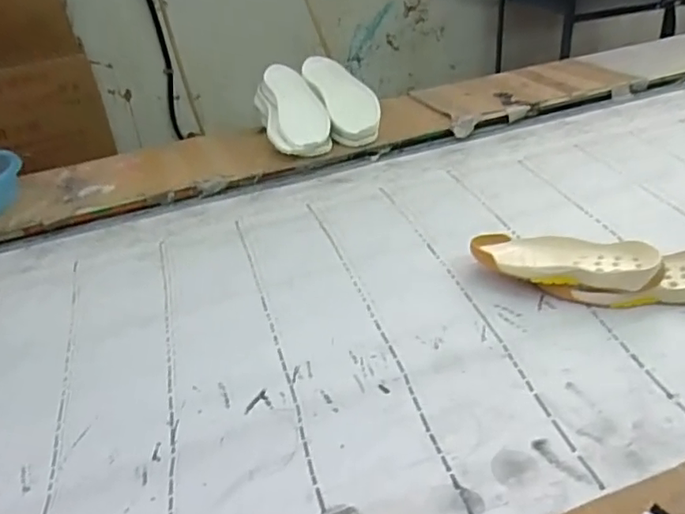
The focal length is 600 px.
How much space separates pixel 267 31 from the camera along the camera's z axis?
2.42 meters

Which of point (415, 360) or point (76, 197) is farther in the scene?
point (76, 197)

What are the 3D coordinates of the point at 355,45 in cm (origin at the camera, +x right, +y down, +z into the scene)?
(5.8, -91.7, 259.4)

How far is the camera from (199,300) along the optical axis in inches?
33.97

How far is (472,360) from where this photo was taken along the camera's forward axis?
28.10 inches

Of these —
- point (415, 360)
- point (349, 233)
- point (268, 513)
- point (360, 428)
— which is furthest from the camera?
point (349, 233)

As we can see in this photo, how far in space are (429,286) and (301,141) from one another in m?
0.49

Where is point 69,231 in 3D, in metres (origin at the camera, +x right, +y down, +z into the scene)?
(-0.499, -0.047, 1.091)

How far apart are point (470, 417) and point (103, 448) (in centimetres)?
39.7

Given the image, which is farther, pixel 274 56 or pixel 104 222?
pixel 274 56

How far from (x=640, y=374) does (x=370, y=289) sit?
35.7cm

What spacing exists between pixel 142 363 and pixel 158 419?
11.0 centimetres

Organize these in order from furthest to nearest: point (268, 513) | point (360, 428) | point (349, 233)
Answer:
point (349, 233) → point (360, 428) → point (268, 513)

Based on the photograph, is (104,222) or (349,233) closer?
(349,233)

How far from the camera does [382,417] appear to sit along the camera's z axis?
2.119 feet

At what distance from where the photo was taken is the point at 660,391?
645mm

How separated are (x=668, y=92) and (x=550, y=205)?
63.5 centimetres

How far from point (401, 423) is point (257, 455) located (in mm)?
155

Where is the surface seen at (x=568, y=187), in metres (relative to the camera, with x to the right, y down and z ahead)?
(0.396, -0.123, 1.051)

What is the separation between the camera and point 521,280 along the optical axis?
82.0 centimetres

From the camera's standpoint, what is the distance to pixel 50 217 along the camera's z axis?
3.661 feet

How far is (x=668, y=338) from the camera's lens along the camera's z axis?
2.340ft

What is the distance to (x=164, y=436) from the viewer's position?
65.1cm
